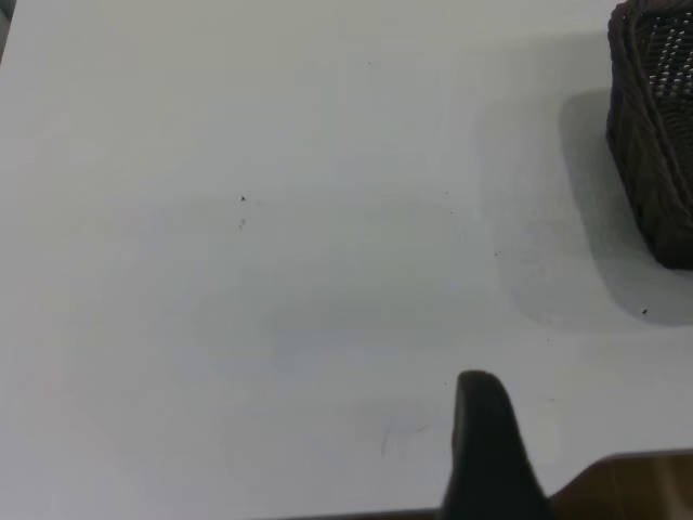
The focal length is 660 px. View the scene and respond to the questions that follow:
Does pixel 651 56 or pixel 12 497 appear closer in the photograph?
pixel 12 497

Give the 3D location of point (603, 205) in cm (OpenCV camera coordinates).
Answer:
(18.4, -4.6, 49.2)

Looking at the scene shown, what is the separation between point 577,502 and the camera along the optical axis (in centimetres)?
39.8

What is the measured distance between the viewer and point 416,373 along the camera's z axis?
436 mm

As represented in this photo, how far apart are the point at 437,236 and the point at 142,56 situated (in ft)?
0.993

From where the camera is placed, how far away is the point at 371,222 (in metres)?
0.491

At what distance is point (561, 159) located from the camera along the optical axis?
51.1 centimetres

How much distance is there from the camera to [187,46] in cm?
57.7

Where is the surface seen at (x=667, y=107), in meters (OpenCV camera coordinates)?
(0.241, -0.124, 0.516)

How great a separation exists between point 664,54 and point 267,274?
333mm

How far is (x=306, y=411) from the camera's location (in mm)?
428

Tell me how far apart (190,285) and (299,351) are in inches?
3.73

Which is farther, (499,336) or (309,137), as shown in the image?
(309,137)

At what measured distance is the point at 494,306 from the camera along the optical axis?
1.499ft

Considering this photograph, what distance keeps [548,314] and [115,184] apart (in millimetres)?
336

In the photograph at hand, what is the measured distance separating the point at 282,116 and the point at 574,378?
30.0 centimetres

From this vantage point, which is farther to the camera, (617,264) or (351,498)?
(617,264)

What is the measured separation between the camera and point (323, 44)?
0.573 metres

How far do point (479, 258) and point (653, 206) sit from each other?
0.386 feet

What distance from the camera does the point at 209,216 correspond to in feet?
1.633

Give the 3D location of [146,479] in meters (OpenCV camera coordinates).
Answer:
(-0.128, 0.130, 0.412)
